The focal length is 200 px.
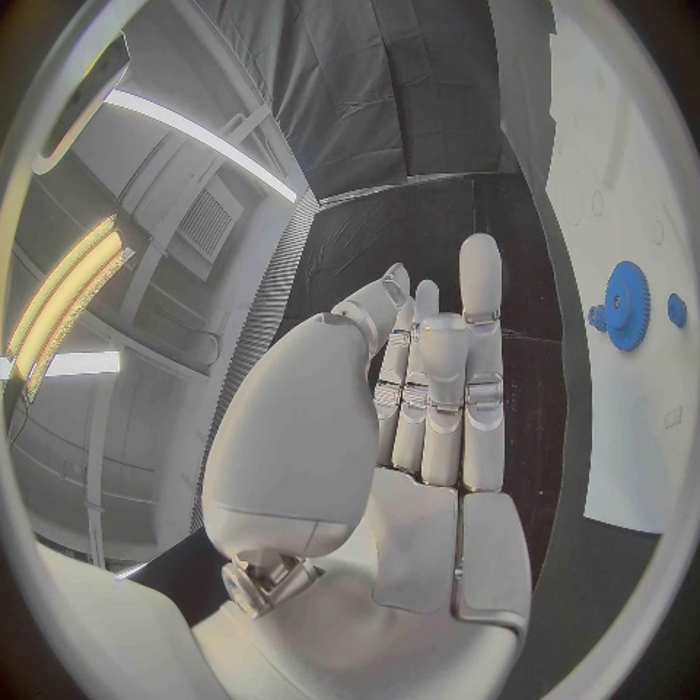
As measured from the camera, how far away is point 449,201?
0.838 metres

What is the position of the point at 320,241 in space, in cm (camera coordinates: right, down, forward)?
(-20.4, -54.3, 113.1)

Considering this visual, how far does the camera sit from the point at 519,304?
59.2 centimetres

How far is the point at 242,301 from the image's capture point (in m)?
1.295

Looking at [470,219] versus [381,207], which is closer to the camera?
[470,219]

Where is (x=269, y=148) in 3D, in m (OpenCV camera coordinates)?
(-0.846, -1.642, 1.478)

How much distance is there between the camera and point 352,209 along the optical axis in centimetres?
111.7

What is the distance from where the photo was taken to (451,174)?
0.907 metres

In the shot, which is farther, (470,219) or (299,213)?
(299,213)

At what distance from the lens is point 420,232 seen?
0.848 metres

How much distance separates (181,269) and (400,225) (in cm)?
159.1

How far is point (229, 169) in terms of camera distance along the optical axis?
4.382ft

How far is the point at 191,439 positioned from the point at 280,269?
116.8cm

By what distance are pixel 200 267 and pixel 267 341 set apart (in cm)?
97.0

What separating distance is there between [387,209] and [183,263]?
152.5 cm

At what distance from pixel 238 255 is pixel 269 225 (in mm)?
352

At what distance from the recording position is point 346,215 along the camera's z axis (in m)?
1.120

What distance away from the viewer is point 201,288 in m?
1.332

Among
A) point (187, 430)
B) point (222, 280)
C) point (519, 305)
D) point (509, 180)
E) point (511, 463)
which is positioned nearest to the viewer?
point (511, 463)

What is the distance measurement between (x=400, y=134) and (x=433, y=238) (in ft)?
1.754

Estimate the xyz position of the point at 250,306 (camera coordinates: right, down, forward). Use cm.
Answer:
(-70.3, -24.6, 122.8)

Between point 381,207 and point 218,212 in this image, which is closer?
point 381,207

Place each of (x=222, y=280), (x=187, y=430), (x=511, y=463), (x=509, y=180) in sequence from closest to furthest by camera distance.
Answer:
(x=511, y=463) < (x=509, y=180) < (x=187, y=430) < (x=222, y=280)
